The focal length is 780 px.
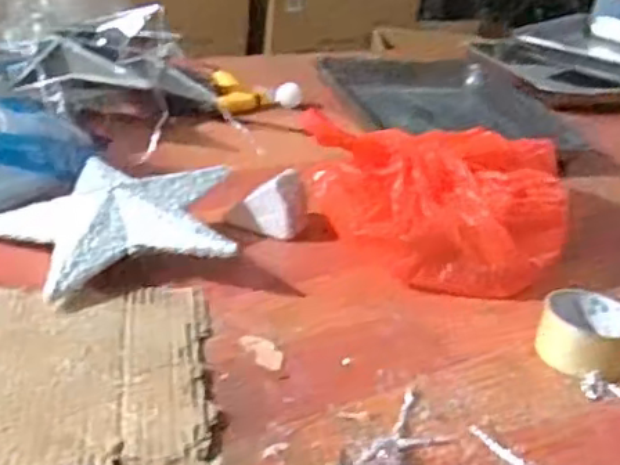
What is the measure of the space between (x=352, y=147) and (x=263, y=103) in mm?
471

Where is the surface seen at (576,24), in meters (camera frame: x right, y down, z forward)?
(0.705, -0.551, 2.051)

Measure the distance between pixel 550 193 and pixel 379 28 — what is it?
77.06 inches

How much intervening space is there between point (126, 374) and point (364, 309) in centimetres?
24.3

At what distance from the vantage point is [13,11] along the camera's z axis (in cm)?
142.7

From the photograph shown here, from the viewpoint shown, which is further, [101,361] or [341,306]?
[341,306]

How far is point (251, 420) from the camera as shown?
57.5cm

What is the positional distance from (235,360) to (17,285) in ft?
0.77

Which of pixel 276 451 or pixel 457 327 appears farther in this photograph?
pixel 457 327

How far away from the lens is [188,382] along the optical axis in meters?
0.60

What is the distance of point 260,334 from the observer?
685mm

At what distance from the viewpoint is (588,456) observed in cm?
57.9

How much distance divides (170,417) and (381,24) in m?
2.34

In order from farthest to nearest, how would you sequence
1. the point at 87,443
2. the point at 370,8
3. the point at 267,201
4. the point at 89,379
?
the point at 370,8 → the point at 267,201 → the point at 89,379 → the point at 87,443

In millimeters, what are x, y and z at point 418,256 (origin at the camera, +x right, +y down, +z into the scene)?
(105, 24, 755)

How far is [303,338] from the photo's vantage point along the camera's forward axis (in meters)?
0.69

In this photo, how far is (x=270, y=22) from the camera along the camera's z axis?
8.567 ft

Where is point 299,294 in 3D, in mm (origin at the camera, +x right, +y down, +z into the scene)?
(-10, 59, 752)

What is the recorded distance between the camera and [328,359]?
657 millimetres

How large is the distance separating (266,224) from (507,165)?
28.6cm

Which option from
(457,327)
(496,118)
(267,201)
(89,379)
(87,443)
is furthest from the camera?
(496,118)

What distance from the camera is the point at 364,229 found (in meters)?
0.76

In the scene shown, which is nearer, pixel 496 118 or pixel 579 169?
pixel 579 169
